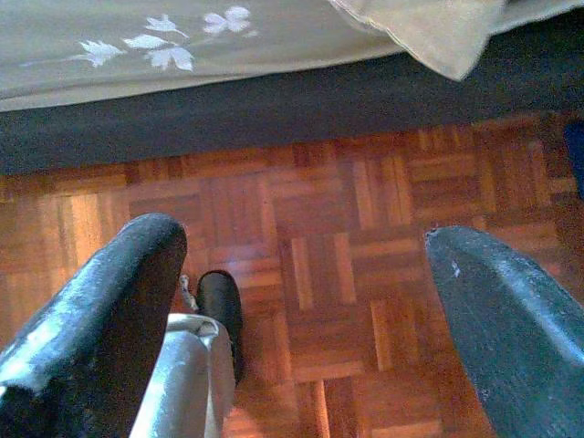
Looking through the camera, point (167, 245) is about 9 cm away.
The depth at point (89, 292) is 6 cm.
The distance from the camera to point (357, 239) comes out to 67 cm.
By my estimate, point (176, 188) is 65 cm from the camera.
In the real scene, point (176, 188) and point (89, 292) are separated by 62 cm, point to point.
